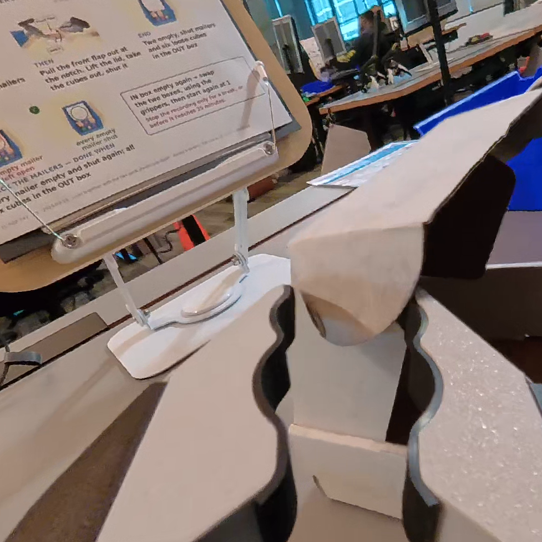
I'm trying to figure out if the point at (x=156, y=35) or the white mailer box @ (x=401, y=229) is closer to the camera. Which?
The white mailer box @ (x=401, y=229)
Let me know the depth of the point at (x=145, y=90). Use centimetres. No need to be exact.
44 centimetres
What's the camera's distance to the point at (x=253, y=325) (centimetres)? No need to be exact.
11 centimetres
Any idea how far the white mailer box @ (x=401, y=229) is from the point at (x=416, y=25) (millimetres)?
1473 millimetres
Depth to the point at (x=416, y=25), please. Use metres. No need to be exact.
1.36 metres
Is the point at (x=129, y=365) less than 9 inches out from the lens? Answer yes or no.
No
